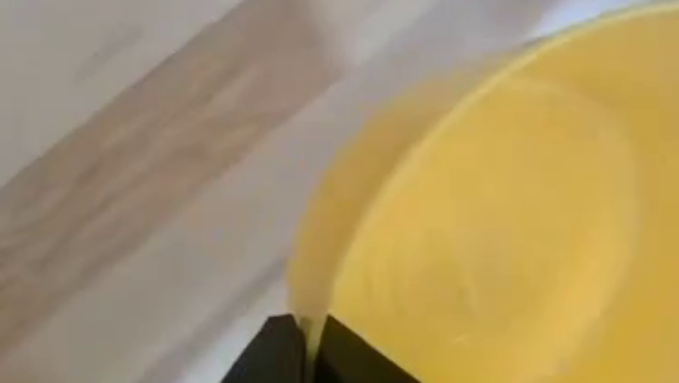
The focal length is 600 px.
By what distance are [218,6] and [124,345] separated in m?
0.12

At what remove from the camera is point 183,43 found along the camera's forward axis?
0.19 metres

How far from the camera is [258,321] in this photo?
24.3 cm

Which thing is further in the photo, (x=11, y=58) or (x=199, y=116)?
(x=199, y=116)

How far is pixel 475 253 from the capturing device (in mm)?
148

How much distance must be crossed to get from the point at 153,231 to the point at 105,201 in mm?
21

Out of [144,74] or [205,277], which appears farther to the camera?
[205,277]

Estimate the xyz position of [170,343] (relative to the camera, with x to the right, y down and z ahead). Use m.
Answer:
(-0.065, 0.058, 0.220)

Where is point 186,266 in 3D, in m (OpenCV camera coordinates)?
(-0.057, 0.028, 0.216)

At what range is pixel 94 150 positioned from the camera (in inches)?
7.28

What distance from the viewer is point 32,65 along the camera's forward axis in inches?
6.61

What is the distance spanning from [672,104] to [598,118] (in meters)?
0.01

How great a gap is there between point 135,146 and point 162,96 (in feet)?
0.06

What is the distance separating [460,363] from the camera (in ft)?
0.51

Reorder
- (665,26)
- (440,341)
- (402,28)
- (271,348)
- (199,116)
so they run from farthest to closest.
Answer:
(402,28), (199,116), (440,341), (665,26), (271,348)

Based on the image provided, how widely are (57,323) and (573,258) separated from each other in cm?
16.1

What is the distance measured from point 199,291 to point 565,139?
0.14 metres

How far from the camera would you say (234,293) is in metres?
0.23

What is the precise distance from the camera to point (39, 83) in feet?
0.56

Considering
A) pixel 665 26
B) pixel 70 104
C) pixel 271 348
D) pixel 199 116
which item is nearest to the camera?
pixel 271 348

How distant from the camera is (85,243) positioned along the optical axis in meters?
0.19

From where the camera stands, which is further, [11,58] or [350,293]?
[11,58]

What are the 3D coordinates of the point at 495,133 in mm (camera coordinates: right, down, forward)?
(34, -12, 140)
